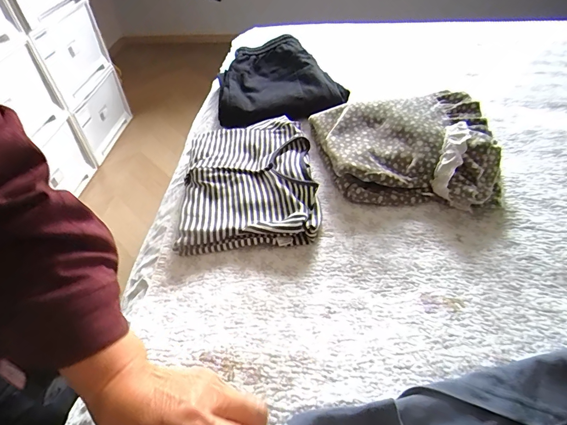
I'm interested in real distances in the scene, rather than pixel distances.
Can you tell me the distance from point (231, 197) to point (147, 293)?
18.7 centimetres

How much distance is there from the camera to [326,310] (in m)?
0.445

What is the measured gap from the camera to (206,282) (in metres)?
0.484

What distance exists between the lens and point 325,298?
1.499ft

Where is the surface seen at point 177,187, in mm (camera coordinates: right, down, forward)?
(-193, -45, 647)

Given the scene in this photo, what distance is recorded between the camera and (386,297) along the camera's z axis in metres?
0.460

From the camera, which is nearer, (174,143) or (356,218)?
(356,218)

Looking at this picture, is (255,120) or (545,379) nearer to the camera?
(545,379)

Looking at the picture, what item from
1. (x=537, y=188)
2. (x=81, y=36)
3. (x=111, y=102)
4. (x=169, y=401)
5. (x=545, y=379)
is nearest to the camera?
(x=169, y=401)

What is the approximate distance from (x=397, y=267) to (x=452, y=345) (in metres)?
0.116

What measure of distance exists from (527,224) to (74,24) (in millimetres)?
1729

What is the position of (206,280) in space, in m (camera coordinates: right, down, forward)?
(-0.105, 0.093, 0.485)

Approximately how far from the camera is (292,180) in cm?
55.4

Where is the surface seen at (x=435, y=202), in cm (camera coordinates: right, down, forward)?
(24.4, -1.7, 57.1)

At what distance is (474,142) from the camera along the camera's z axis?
563mm

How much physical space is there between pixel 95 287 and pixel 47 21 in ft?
4.878

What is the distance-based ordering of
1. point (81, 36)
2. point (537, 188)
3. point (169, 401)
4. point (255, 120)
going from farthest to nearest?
point (81, 36), point (255, 120), point (537, 188), point (169, 401)

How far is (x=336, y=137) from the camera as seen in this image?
61.1cm

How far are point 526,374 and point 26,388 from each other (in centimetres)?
46.7

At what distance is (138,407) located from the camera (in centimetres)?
24.8

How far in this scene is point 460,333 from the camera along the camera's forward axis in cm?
42.0

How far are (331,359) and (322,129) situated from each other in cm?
41.4

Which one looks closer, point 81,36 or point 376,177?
point 376,177
